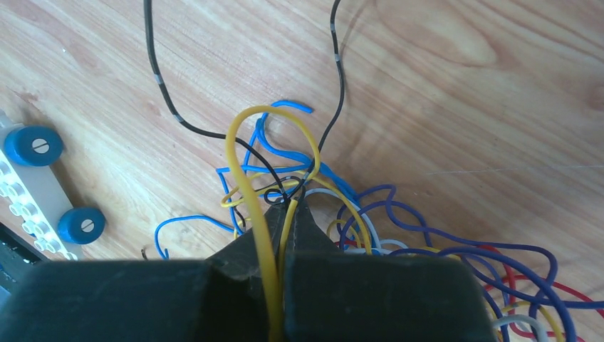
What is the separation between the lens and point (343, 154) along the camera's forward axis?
0.13 metres

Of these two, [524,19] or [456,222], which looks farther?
[456,222]

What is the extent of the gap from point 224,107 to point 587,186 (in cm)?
14.4

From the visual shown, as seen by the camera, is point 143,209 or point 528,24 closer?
point 528,24

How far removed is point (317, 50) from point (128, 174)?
15.3 cm

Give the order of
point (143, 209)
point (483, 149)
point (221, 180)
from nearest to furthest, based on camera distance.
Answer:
point (483, 149)
point (221, 180)
point (143, 209)

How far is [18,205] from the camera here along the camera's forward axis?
0.701 ft

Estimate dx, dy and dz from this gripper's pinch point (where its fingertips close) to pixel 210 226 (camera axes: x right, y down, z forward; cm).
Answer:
(-4.9, 1.7, 4.1)

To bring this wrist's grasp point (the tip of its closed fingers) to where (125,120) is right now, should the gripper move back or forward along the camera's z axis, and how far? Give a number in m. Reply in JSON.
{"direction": "forward", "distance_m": 0.026}

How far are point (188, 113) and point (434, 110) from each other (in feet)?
0.38

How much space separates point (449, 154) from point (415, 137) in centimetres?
1.4

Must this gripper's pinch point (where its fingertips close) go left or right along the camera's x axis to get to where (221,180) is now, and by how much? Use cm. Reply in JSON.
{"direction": "left", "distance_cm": 3.6}

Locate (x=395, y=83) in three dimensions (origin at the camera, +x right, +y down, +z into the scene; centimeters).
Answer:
(3.5, -3.1, 11.1)

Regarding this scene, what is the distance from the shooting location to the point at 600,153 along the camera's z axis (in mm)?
97

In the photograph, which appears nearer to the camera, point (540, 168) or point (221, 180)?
point (540, 168)

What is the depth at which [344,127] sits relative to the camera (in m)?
0.13

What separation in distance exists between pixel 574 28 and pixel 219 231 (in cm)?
18.2

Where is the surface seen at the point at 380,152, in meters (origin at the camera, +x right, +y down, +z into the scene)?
(0.034, -0.007, 0.125)

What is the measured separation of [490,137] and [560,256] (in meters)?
0.06

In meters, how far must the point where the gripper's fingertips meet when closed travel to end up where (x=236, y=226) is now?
0.04

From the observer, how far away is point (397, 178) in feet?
0.42

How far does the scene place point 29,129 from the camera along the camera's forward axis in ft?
0.64

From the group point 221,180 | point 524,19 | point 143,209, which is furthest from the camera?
point 143,209

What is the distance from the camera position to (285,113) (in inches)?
5.05

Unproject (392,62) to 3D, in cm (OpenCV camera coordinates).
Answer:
(3.3, -3.8, 10.8)

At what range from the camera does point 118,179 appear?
206mm

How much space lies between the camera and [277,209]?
12.6 centimetres
